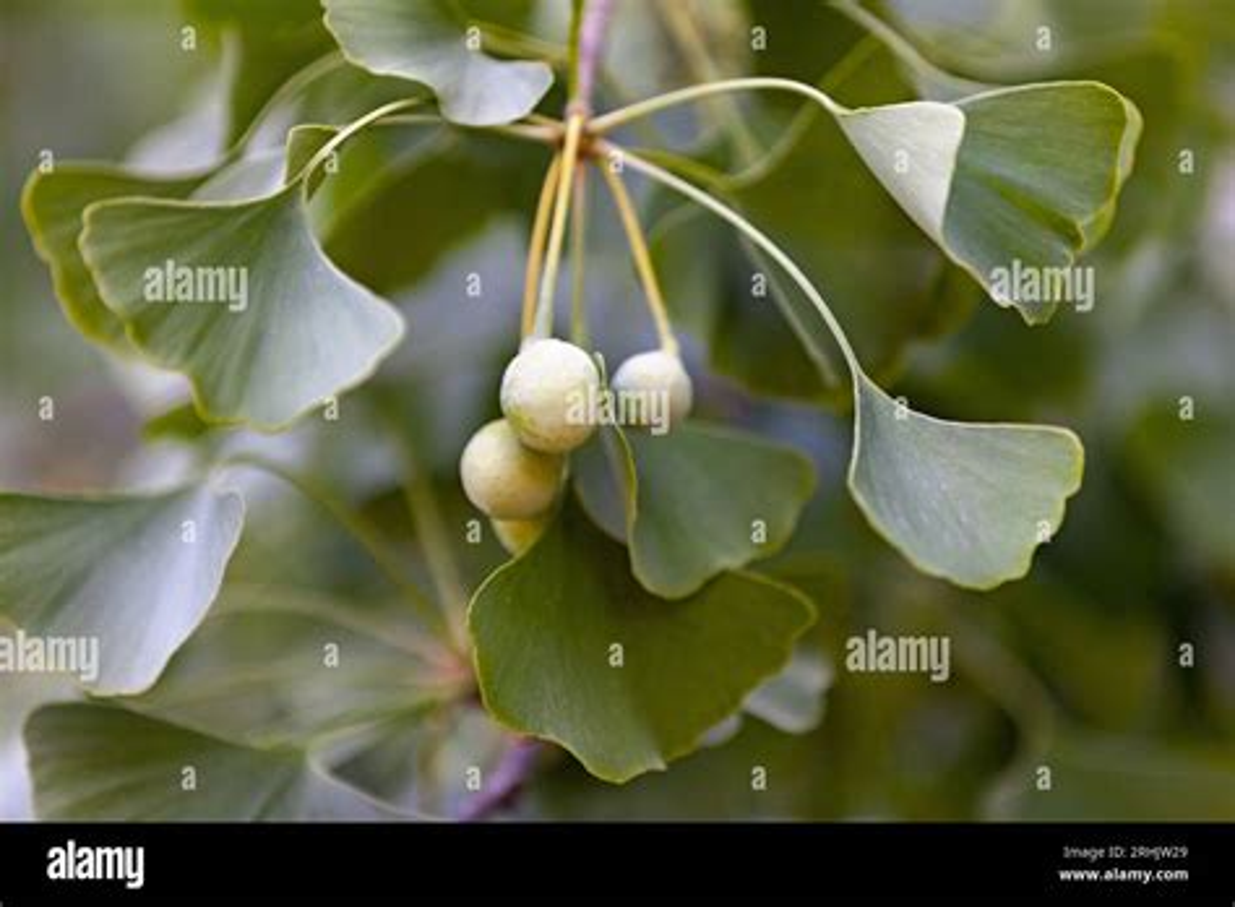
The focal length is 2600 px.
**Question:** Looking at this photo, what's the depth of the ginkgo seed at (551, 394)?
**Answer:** about 0.460m

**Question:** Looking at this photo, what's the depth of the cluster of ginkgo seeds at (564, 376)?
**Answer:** about 0.460m

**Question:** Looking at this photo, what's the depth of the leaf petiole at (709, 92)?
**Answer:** about 0.505m

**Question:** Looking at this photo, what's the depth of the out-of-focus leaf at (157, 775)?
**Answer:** about 0.543m

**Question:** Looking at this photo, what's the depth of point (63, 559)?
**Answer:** about 0.521m

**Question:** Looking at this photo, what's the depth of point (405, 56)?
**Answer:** about 0.481m

